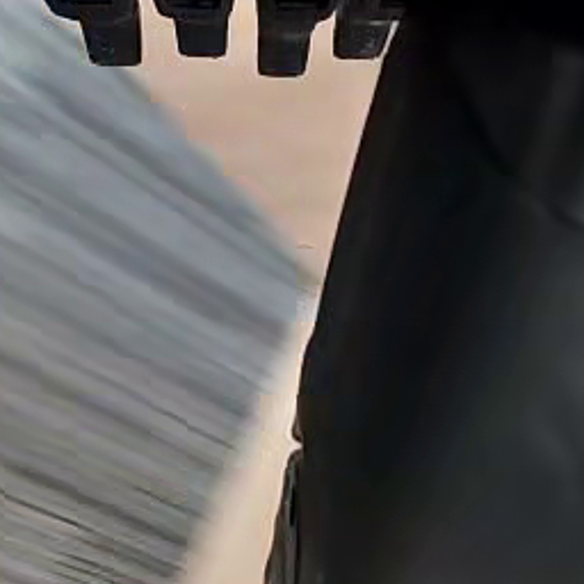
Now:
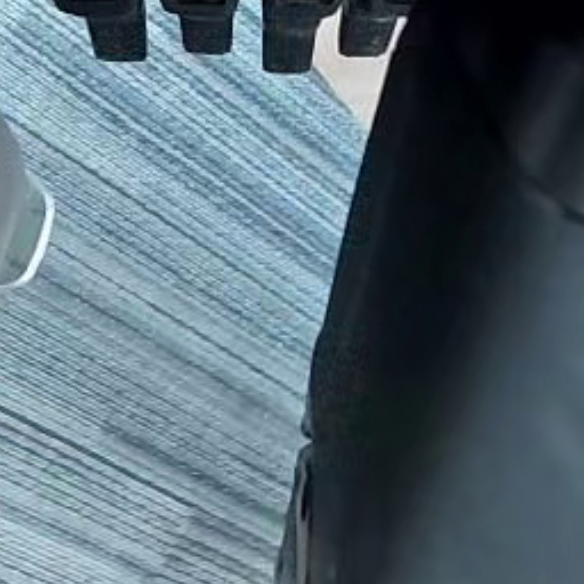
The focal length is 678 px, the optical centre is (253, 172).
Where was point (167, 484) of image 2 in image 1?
[52, 506]
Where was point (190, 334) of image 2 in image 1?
[80, 371]
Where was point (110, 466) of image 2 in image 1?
[5, 496]
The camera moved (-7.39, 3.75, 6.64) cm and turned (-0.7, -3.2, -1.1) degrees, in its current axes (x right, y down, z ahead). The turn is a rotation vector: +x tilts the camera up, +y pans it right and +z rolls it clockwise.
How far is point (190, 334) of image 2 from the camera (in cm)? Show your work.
Same point in image 1: (80, 371)
Lens distortion: small
With the camera's turn undone = (80, 371) rotated by (0.7, 3.2, 1.1) degrees = (117, 357)
Shift in x = 117 - 190 = -73 px
Pixels from centre = 117 - 253 = -136 px
Depth = (focal length · move right - pixels from centre · move ahead) / shift = (678 · (-7.39) - (-136) · 6.64) / (-73) = (-5010.42 - (-903.04)) / (-73) = -4107.38 / (-73) = 56.3 cm
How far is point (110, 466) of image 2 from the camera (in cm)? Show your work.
Same point in image 1: (5, 496)
Lens distortion: small
With the camera's turn undone = (5, 496) rotated by (0.7, 3.2, 1.1) degrees = (42, 476)
Shift in x = 42 - 110 = -68 px
Pixels from centre = 42 - 253 = -211 px
Depth = (focal length · move right - pixels from centre · move ahead) / shift = (678 · (-7.39) - (-211) · 6.64) / (-68) = (-5010.42 - (-1401.04)) / (-68) = -3609.38 / (-68) = 53.1 cm
